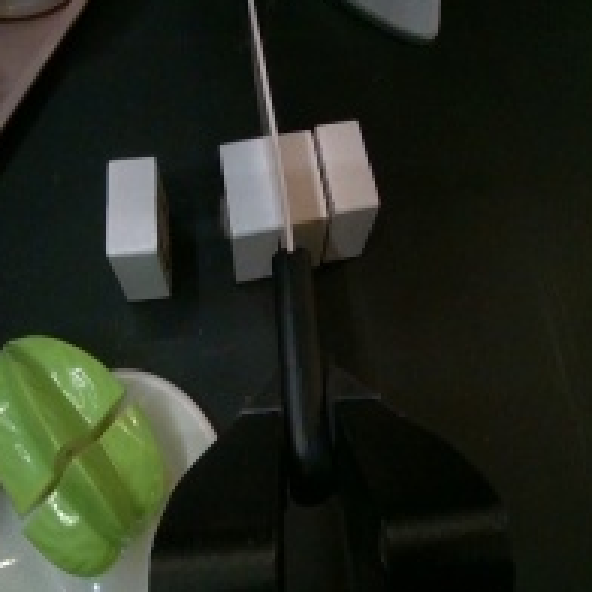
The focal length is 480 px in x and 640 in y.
how far away is the point at column 457, row 264 from the point at column 327, row 83
(in millimetres) A rough figure will do. Leave out the unit.
100
Need to know if the split green fruit is further from the camera than the point at column 7, row 67. (Y/N)
Write "none" for anything that's not in the picture.
N
Of the point at column 572, row 373 and the white plate at column 31, row 584, which sits deeper in the scene? Write "none" for anything that's not in the picture.
point at column 572, row 373
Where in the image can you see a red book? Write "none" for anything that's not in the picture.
none
